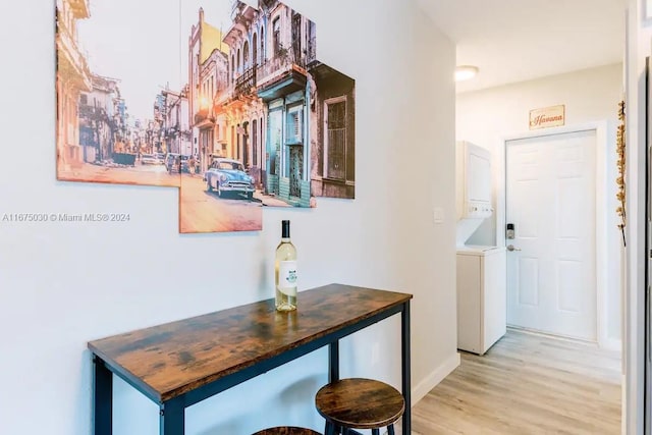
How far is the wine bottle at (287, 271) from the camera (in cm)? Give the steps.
Opposite edges: (286, 219), (286, 311)
Real size ≈ 31.7 cm
Size in the image = 311 - 219 = 92 px
Focal length ≈ 380 px
Depth = focal length * real size / size in the image = 380 * 31.7 / 92 = 130.9 cm
